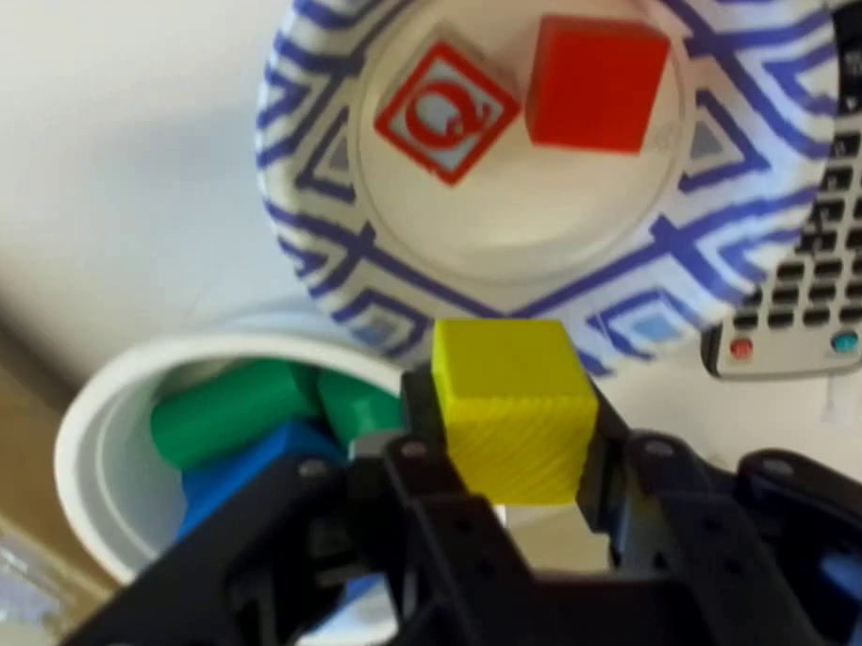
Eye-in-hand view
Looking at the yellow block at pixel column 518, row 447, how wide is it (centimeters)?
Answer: Around 3.2 cm.
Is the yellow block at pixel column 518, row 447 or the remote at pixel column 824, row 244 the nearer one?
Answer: The yellow block.
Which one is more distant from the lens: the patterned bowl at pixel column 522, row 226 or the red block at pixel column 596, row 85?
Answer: The patterned bowl.
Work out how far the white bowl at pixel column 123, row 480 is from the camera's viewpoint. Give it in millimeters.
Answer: Around 239 mm.
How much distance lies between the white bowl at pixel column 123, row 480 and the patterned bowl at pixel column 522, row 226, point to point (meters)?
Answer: Around 0.162 m.
